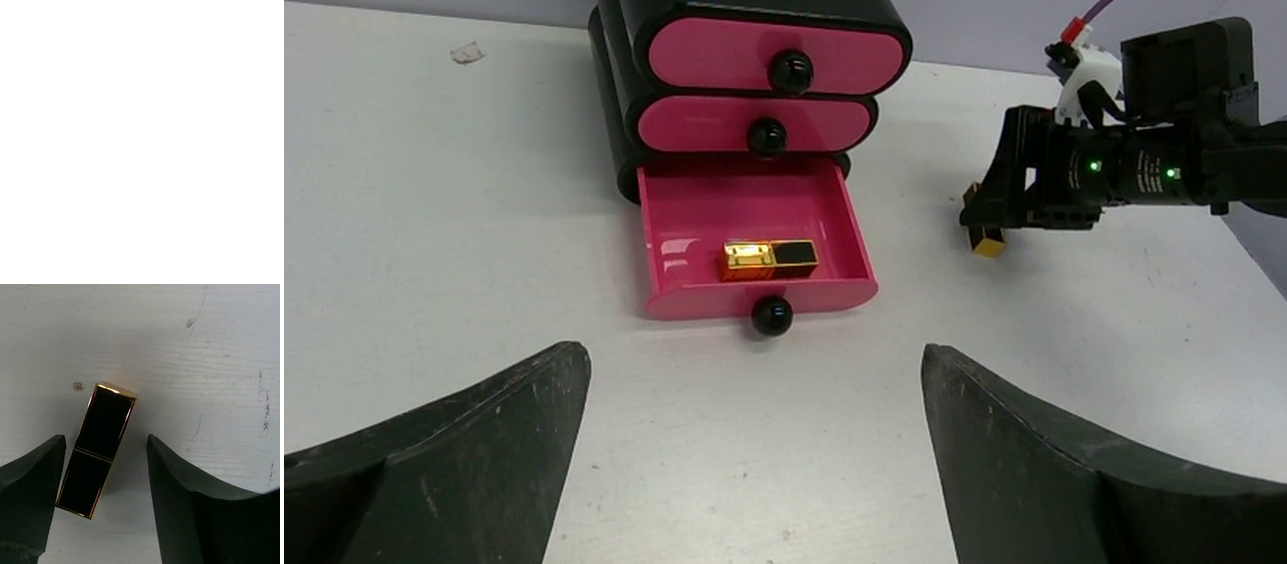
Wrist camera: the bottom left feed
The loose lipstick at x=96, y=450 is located 1.7 cm from the end effector's fingertips.
